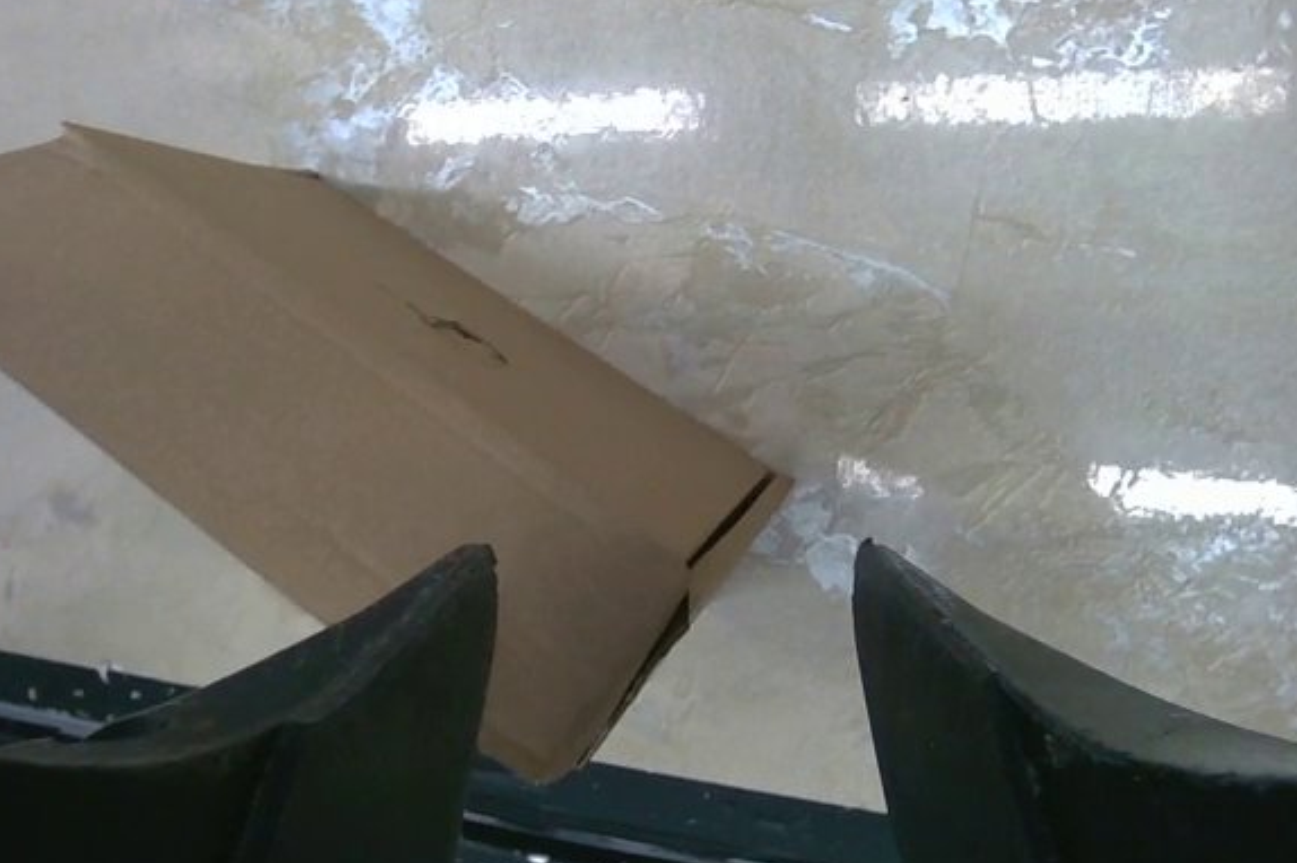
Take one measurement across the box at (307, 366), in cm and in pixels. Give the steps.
Actual size ≈ 17.3 cm
Endpoints: (22, 151), (669, 640)
Size in the image = √((669 - 22)² + (640 - 151)²) = 811 px
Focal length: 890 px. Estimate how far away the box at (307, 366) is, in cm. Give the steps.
Distance from the camera = focal length × actual size / size in the image = 890 × 17.3 / 811 = 19.0 cm
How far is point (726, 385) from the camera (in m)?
0.257
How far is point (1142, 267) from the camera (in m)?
0.217
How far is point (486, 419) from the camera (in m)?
0.183
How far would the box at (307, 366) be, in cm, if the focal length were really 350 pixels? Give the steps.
Distance from the camera = focal length × actual size / size in the image = 350 × 17.3 / 811 = 7.5 cm
